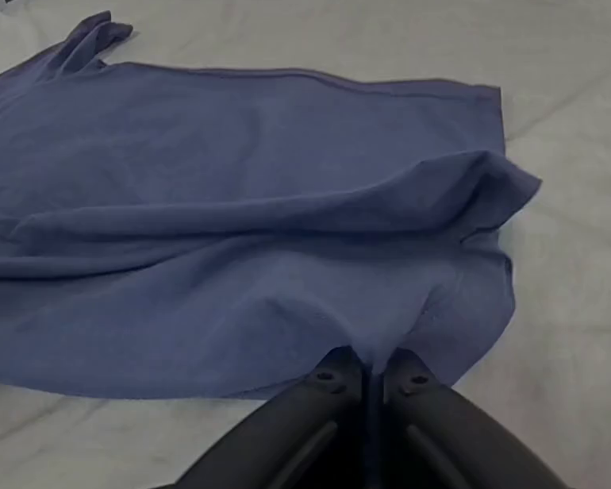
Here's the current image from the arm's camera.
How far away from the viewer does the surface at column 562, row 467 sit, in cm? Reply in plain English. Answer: Somewhere near 14.3 cm.
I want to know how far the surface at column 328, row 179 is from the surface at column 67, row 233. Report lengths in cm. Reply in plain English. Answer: 16.2 cm
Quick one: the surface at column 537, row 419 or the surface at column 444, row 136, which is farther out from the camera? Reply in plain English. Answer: The surface at column 444, row 136 is deeper.
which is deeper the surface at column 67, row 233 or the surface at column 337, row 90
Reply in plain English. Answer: The surface at column 337, row 90 is more distant.
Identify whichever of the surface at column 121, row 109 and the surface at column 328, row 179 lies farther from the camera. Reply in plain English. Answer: The surface at column 121, row 109 is deeper.
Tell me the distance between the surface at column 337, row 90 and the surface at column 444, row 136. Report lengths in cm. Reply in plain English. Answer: Roughly 10.5 cm in a straight line.
